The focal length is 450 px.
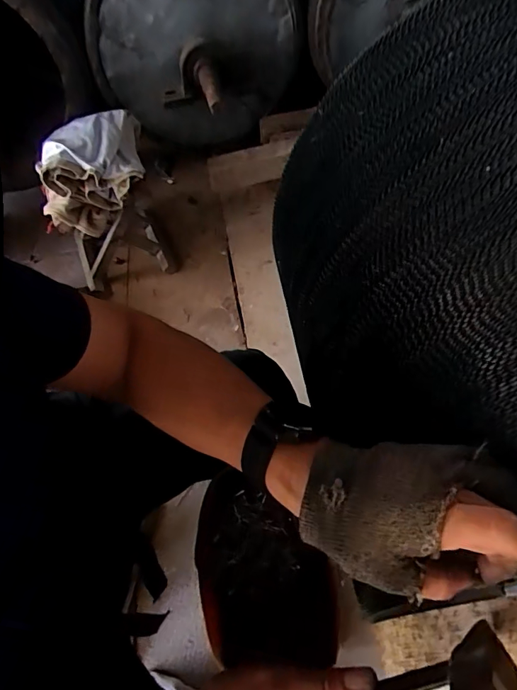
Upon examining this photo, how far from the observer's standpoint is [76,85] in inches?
48.56

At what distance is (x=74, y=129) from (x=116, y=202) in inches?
8.21

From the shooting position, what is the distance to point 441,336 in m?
0.36

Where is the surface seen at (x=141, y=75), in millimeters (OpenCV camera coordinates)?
(-321, -742, 1232)

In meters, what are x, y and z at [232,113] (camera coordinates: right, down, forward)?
(-0.078, -0.694, 1.343)

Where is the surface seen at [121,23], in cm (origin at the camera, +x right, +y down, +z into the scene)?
(-35.4, -83.2, 115.6)

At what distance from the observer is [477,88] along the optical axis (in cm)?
40.7

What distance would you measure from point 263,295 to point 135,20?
2.557ft

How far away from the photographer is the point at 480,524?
22.5cm

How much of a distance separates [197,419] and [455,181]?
295 mm

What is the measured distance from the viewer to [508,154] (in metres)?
0.36

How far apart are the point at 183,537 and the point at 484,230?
800 millimetres

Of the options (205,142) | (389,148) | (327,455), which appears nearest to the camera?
(327,455)

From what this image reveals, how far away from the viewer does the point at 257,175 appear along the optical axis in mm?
1248

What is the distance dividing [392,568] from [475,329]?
18.2cm

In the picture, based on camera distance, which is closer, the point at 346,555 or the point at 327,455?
the point at 346,555

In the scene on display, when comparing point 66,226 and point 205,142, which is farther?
point 205,142

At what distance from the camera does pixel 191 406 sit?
1.193 ft

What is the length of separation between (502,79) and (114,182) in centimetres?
79.9

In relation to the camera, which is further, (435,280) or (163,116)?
(163,116)

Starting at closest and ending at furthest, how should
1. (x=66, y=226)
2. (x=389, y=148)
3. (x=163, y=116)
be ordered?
1. (x=389, y=148)
2. (x=66, y=226)
3. (x=163, y=116)

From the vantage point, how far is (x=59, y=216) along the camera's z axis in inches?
38.79

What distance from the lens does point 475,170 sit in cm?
37.3
